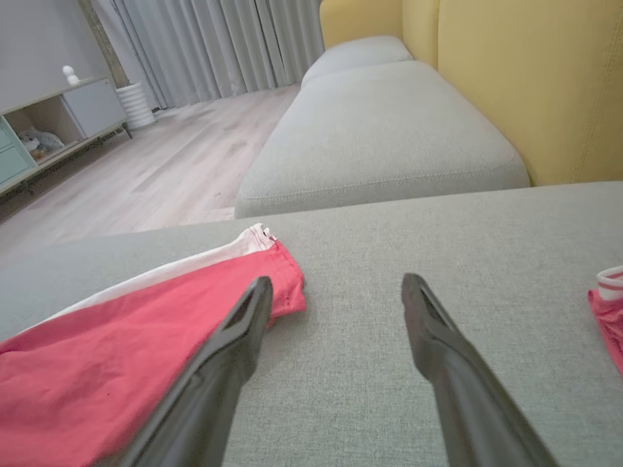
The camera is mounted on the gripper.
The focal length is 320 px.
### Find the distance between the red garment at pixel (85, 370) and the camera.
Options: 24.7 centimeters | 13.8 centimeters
24.7 centimeters

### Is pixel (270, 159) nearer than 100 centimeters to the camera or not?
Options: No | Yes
Yes

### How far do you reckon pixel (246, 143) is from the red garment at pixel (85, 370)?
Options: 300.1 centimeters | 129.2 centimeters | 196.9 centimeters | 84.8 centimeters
196.9 centimeters

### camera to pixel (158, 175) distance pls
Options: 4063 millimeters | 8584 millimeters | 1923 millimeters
1923 millimeters

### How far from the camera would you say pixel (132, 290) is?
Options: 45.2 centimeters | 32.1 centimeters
32.1 centimeters

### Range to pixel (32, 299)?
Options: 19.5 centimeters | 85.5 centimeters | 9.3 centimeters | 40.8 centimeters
40.8 centimeters

